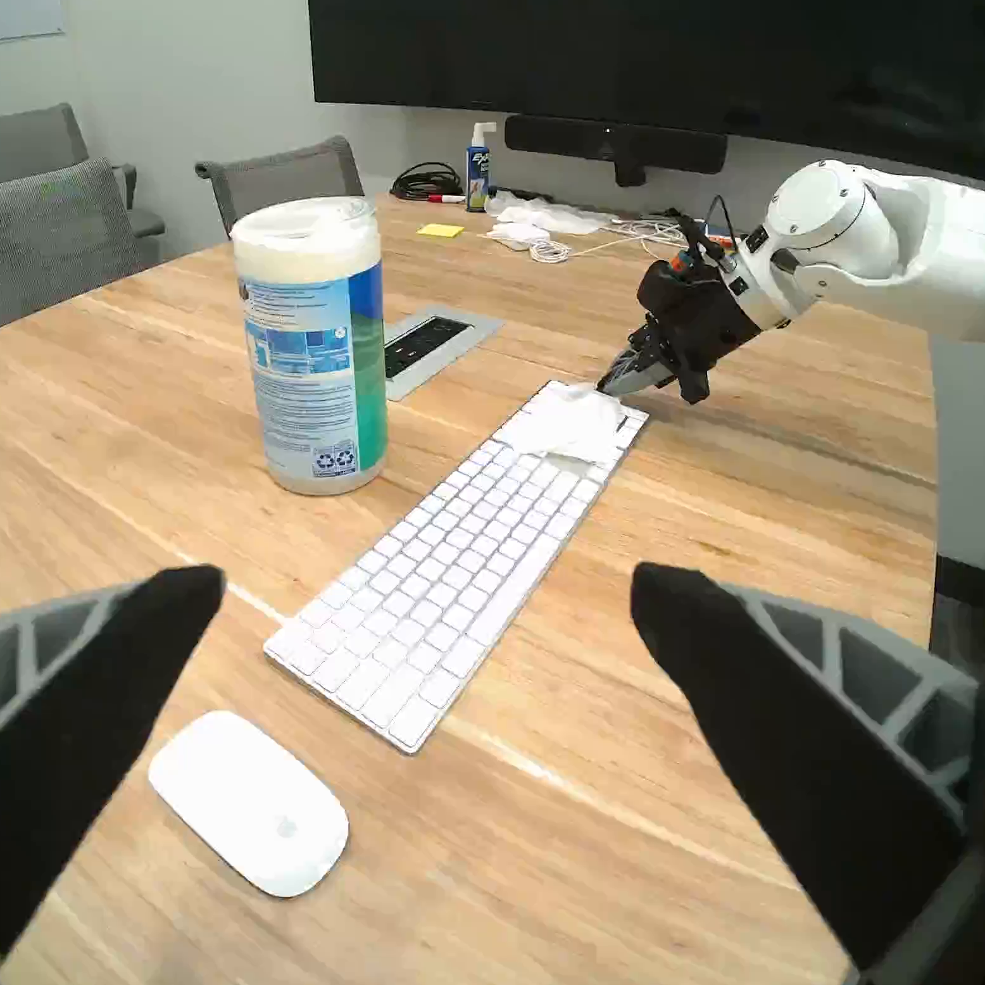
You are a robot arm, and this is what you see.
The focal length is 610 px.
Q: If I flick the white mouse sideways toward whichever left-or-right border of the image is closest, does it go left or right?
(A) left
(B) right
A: A
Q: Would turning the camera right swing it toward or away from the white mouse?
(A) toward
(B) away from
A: B
